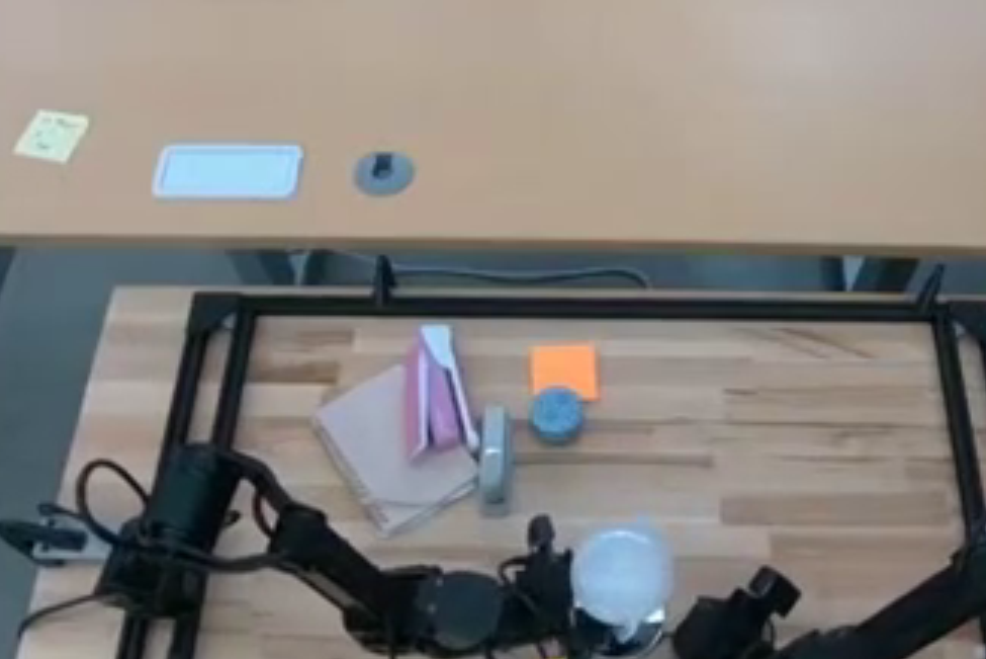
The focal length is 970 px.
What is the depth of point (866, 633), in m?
0.77
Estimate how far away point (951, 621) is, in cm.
71.0
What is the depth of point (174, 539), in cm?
70.2
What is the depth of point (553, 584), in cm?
87.5
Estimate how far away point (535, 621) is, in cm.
88.3
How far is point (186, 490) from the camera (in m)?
0.70
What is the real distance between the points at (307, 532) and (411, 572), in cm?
17.4
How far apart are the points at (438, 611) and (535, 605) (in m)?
0.09
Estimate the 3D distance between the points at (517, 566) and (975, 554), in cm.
40.3
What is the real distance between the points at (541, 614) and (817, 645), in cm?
24.3
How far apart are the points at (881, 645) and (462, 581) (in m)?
0.35
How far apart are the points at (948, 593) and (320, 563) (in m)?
0.48
